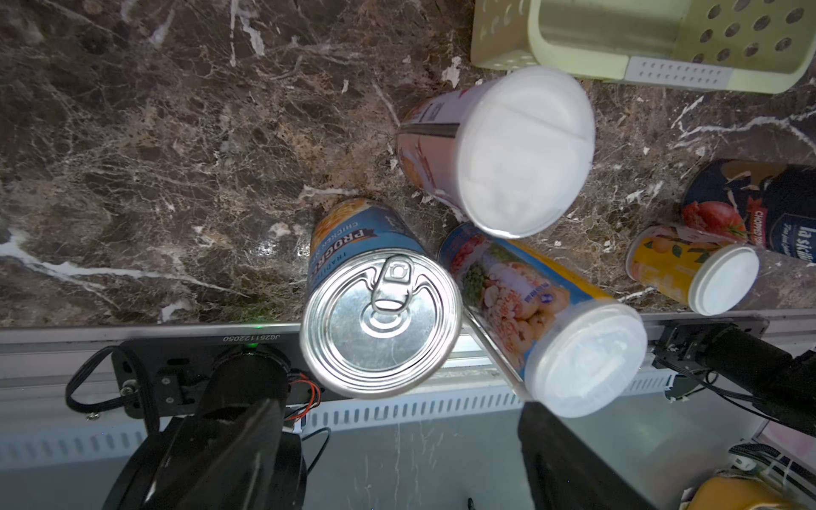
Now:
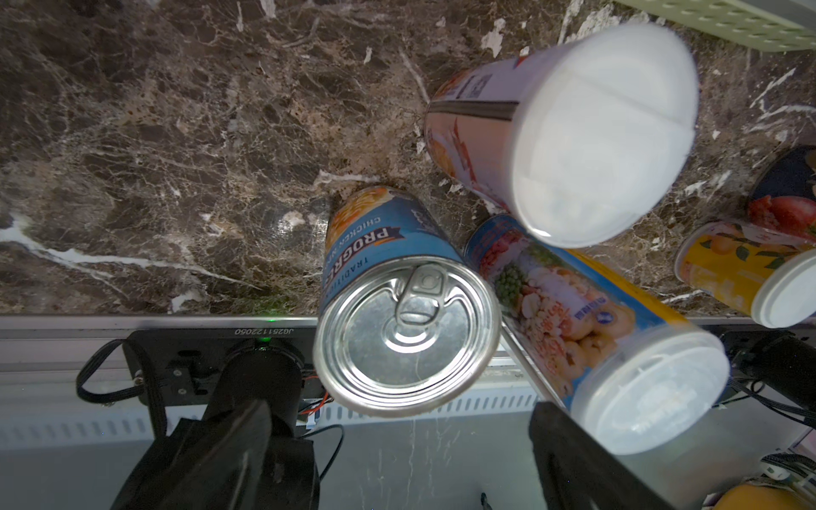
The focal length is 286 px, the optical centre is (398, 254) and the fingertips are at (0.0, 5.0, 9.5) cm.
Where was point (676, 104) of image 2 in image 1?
[578, 124]
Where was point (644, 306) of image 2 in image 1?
[577, 287]
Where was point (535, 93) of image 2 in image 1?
[470, 116]
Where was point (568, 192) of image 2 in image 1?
[504, 192]
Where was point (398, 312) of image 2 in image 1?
[373, 299]
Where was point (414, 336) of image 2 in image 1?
[389, 322]
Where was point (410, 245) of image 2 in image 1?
[382, 241]
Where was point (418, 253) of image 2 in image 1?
[388, 246]
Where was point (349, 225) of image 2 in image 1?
[330, 230]
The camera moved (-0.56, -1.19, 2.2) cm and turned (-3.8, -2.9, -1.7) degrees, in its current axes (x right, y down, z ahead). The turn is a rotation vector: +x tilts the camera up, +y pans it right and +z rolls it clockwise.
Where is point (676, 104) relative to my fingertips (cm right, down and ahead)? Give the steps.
Match in image 1: (578, 124)
Lens distortion: small
Without the rotation = (578, 124) rotated by (3.8, 2.9, 1.7) degrees = (610, 101)
Parallax in x = 610 − 676 = -66 px
Pixels from centre = 610 − 398 = 212 px
Depth = (focal length × move right − pixels from centre × move ahead) ÷ parallax = (286 × (-0.56) − 212 × 2.2) ÷ (-66) = (-160.16 − 466.4) ÷ (-66) = -626.56 ÷ (-66) = 9.5 cm
Right of the camera ≈ 9.3 cm
Down from the camera ≈ -4.7 cm
From the fingertips = (right, down, depth) − fingertips = (9.3, -4.7, 9.5) − (0.0, 5.0, 9.5) = (9.3, -9.7, 0.0) cm
Between the fingers? no
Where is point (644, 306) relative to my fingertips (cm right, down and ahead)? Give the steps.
Match in image 1: (577, 287)
Lens distortion: small
Without the rotation = (577, 287) rotated by (3.8, 2.9, 1.7) degrees = (596, 274)
Parallax in x = 596 − 644 = -48 px
Pixels from centre = 596 − 398 = 198 px
Depth = (focal length × move right − pixels from centre × move ahead) ÷ parallax = (286 × (-0.56) − 198 × 2.2) ÷ (-48) = (-160.16 − 435.6) ÷ (-48) = -595.76 ÷ (-48) = 12.4 cm
Right of the camera ≈ 10.7 cm
Down from the camera ≈ 2.1 cm
From the fingertips = (right, down, depth) − fingertips = (10.7, 2.1, 12.4) − (0.0, 5.0, 9.5) = (10.7, -2.9, 2.9) cm
Between the fingers? no
